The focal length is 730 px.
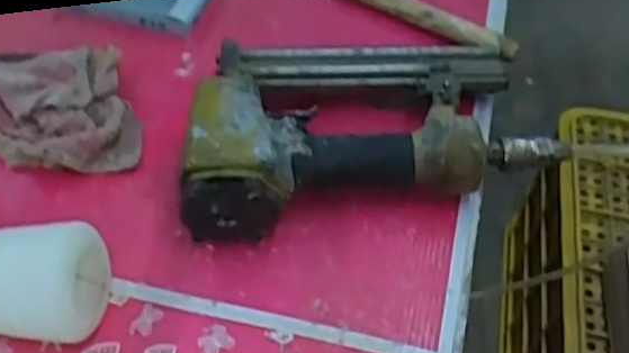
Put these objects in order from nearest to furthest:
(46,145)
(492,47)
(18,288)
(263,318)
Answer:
(18,288), (263,318), (46,145), (492,47)

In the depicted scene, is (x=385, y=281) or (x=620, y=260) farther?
(x=620, y=260)

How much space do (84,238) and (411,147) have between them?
0.674ft

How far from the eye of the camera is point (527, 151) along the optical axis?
19.20 inches

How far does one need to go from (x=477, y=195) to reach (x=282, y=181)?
0.443 ft

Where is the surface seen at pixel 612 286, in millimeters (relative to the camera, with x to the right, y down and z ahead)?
(336, 124, 819)

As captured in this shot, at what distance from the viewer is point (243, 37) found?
0.680 m

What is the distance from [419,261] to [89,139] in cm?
23.6

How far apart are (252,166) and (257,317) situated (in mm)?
90

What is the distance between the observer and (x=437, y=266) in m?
0.466

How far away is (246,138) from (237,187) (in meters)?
0.033

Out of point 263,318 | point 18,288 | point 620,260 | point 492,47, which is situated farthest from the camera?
point 620,260

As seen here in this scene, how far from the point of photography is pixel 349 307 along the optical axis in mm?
438

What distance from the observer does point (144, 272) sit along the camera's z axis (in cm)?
47.1

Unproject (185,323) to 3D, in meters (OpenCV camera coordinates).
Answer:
(-0.077, 0.087, 0.434)

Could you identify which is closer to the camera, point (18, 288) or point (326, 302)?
point (18, 288)

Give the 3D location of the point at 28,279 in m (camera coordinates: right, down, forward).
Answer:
(-0.151, 0.054, 0.387)

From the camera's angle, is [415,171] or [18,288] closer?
[18,288]

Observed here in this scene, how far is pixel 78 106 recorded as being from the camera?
0.505 m

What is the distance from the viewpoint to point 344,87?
541 millimetres

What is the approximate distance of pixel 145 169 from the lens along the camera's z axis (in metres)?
0.510

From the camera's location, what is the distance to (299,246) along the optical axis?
0.470 metres

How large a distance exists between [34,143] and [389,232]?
0.248 meters
